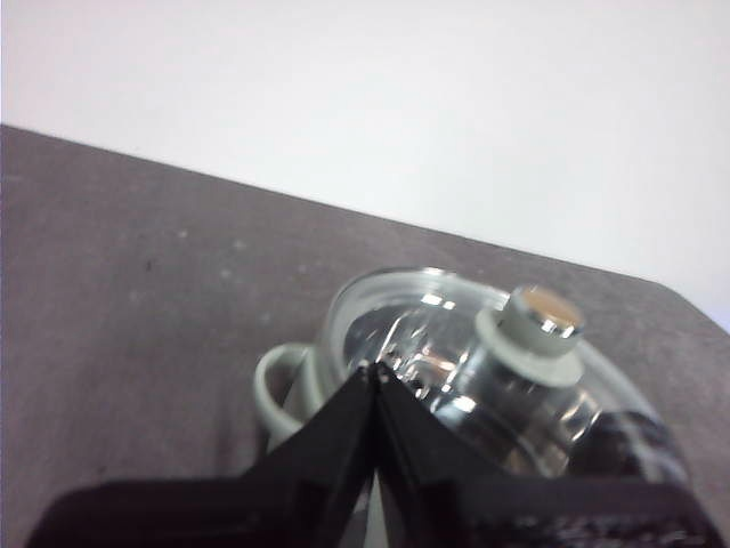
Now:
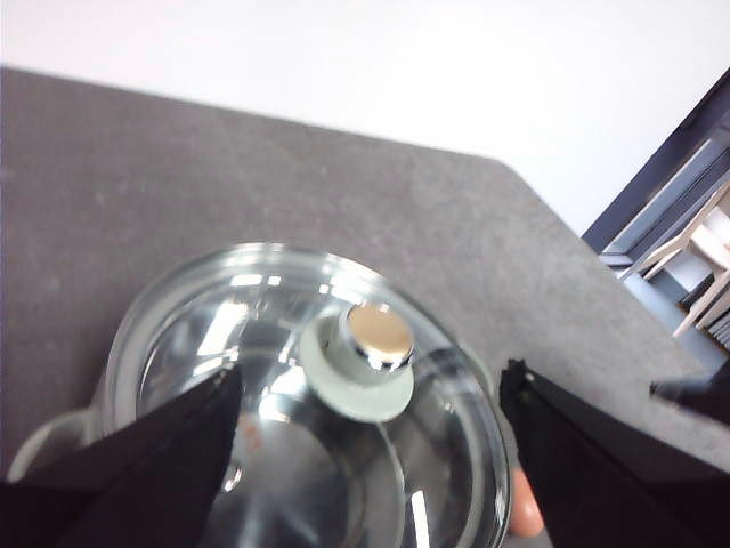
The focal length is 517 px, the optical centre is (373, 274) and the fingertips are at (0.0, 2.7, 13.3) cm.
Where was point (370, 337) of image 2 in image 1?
[543, 308]
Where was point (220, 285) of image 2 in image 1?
[404, 298]
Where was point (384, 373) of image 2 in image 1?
[556, 338]
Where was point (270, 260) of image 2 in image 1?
[446, 288]
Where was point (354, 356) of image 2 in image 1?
[528, 322]
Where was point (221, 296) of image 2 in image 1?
[404, 307]
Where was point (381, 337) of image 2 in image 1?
[553, 311]
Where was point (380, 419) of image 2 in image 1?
[552, 383]
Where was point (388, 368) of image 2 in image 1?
[560, 334]
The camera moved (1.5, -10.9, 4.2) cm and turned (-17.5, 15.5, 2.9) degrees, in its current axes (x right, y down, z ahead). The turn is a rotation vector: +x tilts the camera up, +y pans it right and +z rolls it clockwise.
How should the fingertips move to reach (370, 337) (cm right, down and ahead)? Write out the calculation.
Same point in image 1: (543, 308)
Lens distortion: small
With the camera's turn undone = (543, 308) rotated by (17.5, -15.5, -2.9) degrees = (397, 144)
Disparity in y = 144 - 337 = -193 px
Pixels from centre = 144 - 274 = -130 px
Depth = (focal length * move down - pixels from centre * move ahead) / disparity = (517 * (-10.9) - (-130) * 4.2) / (-193) = (-5635.3 - (-546)) / (-193) = -5089.3 / (-193) = 26.4 cm
Right of the camera = (x - centre x) * depth / focal length = (370 - 373) * 26.4 / 517 = -0.2 cm
Down from the camera = (y - centre y) * depth / focal length = (337 - 274) * 26.4 / 517 = 3.2 cm
Offset = (right, down, depth) - fingertips = (-0.2, 3.2, 26.4) - (0.0, 2.7, 13.3) = (-0.2, 0.5, 13.1) cm
Between the fingers? no
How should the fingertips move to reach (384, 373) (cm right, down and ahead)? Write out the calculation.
Same point in image 1: (556, 338)
Lens distortion: small
With the camera's turn undone = (556, 338) rotated by (17.5, -15.5, -2.9) degrees = (408, 173)
Disparity in y = 173 - 373 = -200 px
Pixels from centre = 173 - 274 = -101 px
Depth = (focal length * move down - pixels from centre * move ahead) / disparity = (517 * (-10.9) - (-101) * 4.2) / (-200) = (-5635.3 - (-424.2)) / (-200) = -5211.1 / (-200) = 26.1 cm
Right of the camera = (x - centre x) * depth / focal length = (384 - 373) * 26.1 / 517 = 0.6 cm
Down from the camera = (y - centre y) * depth / focal length = (373 - 274) * 26.1 / 517 = 5.0 cm
Offset = (right, down, depth) - fingertips = (0.6, 5.0, 26.1) - (0.0, 2.7, 13.3) = (0.6, 2.3, 12.8) cm
Between the fingers? no
